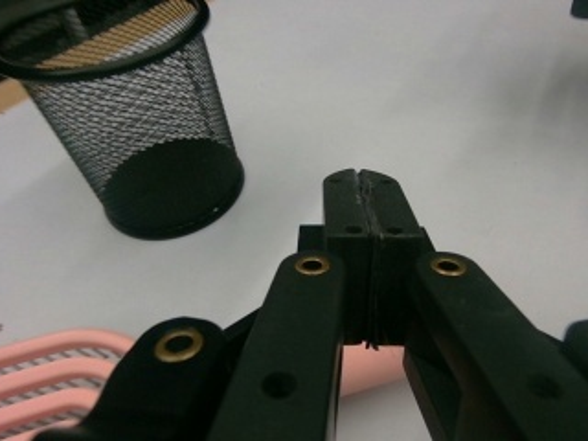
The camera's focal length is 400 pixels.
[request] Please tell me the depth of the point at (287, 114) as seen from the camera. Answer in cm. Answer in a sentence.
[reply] Along the camera's viewing axis, the point at (287, 114) is 29.4 cm out.
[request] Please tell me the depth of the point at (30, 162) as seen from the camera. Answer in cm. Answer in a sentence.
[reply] Along the camera's viewing axis, the point at (30, 162) is 29.0 cm out.
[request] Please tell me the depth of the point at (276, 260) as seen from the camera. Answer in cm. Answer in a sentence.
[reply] Along the camera's viewing axis, the point at (276, 260) is 20.7 cm out.
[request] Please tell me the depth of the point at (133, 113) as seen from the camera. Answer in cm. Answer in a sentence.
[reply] Along the camera's viewing axis, the point at (133, 113) is 18.0 cm out.
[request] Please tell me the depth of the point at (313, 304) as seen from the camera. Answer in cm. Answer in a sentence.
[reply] Along the camera's viewing axis, the point at (313, 304) is 6.5 cm out.
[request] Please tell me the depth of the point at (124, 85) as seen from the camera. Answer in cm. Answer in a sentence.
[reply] Along the camera's viewing axis, the point at (124, 85) is 16.9 cm out.
